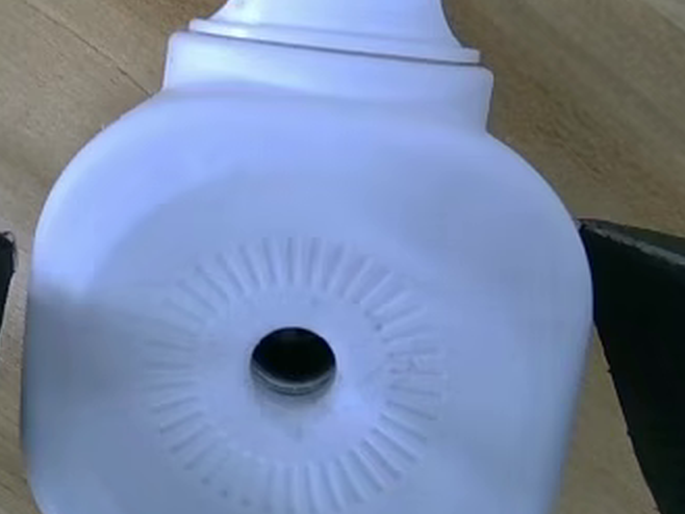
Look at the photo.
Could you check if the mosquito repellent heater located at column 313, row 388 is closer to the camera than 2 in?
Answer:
no
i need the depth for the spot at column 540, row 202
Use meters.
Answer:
Roughly 0.085 m from the viewpoint.
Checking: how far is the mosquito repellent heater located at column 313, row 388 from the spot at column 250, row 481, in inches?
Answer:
~0.5 in
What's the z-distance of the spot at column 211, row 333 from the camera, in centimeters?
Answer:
Maybe 8.3 cm.
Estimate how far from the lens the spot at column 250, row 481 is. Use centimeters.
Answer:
The depth is 8.8 cm.
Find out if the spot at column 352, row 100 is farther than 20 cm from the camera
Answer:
no
